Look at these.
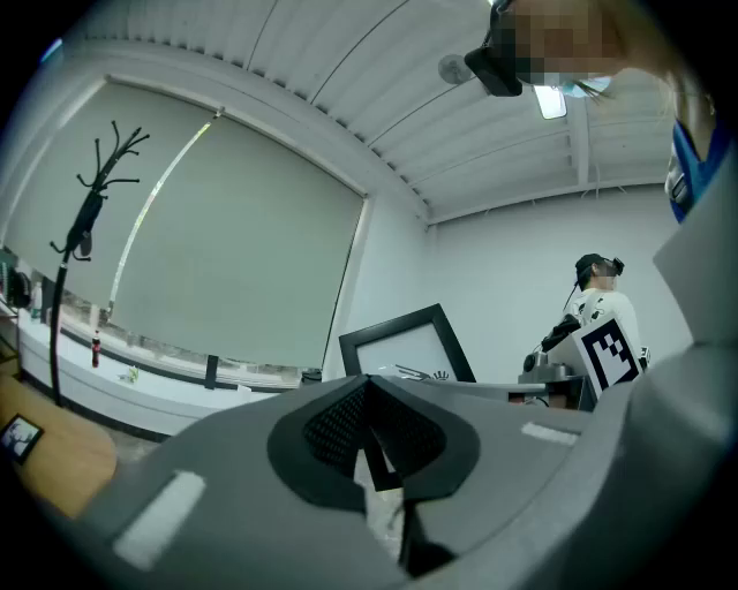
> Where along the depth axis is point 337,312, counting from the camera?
171 cm
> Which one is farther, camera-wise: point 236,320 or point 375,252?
point 375,252
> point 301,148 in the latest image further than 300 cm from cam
no
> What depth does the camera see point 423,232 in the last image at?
252 cm
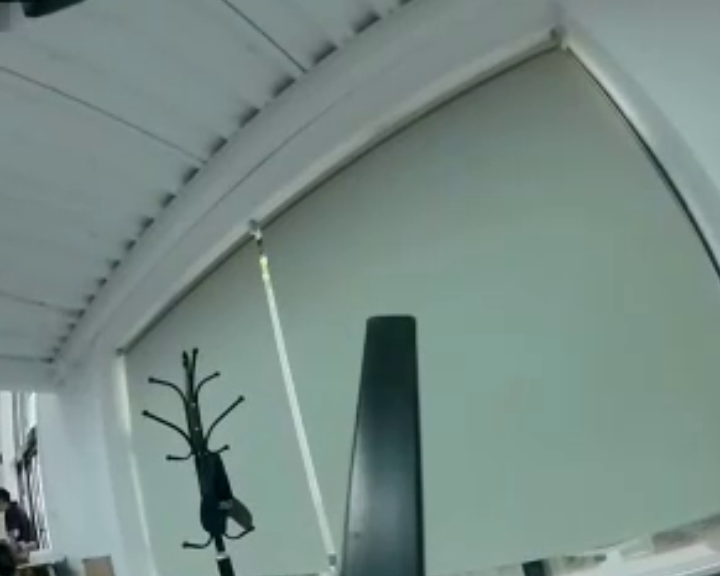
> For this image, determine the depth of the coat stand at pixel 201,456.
123 cm
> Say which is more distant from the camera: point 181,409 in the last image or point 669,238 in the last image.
point 181,409 in the last image
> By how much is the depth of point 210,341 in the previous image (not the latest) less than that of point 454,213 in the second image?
59 cm
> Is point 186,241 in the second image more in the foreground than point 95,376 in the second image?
yes
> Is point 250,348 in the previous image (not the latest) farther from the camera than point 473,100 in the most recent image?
no
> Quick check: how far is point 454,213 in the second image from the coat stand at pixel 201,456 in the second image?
140 cm
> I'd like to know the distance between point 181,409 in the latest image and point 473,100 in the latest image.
245 cm
